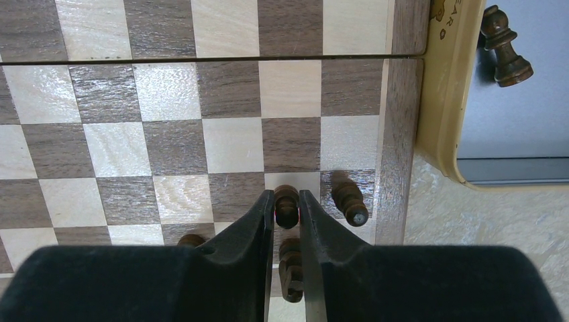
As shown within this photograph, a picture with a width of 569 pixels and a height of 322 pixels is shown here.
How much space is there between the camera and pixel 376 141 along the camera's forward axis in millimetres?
156

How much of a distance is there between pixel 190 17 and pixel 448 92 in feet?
0.406

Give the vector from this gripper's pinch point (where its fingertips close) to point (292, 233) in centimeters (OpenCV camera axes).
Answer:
(0.3, 2.4, 2.0)

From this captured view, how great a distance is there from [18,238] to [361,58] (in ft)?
0.708

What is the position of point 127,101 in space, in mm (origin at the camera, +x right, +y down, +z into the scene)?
(-81, -32, 145)

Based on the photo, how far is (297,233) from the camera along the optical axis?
0.170m

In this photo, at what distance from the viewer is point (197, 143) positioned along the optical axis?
15.3 cm

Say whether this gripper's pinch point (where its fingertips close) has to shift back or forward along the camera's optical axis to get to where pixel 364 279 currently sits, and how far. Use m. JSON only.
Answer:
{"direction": "back", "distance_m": 0.115}

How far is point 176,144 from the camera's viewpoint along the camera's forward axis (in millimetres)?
153

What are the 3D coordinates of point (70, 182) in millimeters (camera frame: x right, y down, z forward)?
(-120, 9, 157)

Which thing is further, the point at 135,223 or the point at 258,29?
the point at 135,223

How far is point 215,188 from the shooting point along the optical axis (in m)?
0.161

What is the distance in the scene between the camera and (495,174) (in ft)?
0.512

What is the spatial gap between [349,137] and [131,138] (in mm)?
114

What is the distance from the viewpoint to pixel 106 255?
34 millimetres

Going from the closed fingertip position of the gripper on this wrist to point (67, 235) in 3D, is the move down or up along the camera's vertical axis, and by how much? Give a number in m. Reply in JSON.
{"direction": "down", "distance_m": 0.025}

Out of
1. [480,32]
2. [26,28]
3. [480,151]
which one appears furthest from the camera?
[480,151]

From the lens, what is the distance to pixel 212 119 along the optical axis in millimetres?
150

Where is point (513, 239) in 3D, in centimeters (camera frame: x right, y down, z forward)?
(16.2, 5.4, 20.9)

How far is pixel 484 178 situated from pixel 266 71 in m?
0.124

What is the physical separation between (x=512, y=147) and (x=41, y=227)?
28.7 centimetres

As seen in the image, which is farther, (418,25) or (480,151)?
(480,151)

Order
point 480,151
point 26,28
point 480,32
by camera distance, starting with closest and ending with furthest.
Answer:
point 26,28, point 480,32, point 480,151

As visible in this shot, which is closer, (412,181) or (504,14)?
(504,14)

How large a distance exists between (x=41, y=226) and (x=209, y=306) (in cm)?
18.1

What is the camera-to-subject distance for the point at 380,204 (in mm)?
168

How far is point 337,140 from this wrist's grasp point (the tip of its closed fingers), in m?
0.040
